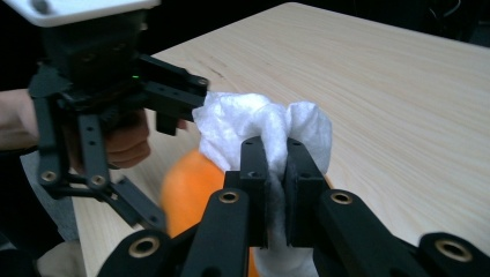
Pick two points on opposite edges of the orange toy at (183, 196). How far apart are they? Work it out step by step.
Actual span ~ 3.8 cm
Edges: (167, 220), (208, 160)
Apparent span = sqrt((208 - 167)**2 + (220 - 160)**2) = 73 px
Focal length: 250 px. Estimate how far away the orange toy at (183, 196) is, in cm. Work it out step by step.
Distance from the camera = focal length * actual span / apparent span = 250 * 3.8 / 73 = 13.0 cm
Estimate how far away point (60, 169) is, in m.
0.13
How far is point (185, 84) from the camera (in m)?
0.19
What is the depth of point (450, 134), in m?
0.28
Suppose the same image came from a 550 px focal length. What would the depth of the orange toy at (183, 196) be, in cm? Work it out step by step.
Distance from the camera = focal length * actual span / apparent span = 550 * 3.8 / 73 = 28.6 cm
